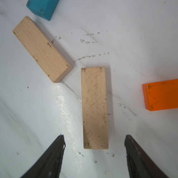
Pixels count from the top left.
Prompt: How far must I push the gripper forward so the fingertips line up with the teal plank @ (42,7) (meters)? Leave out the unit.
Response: 0.091

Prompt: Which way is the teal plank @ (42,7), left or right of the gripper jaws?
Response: left

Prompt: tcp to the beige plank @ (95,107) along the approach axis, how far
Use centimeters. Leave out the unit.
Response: 3.0

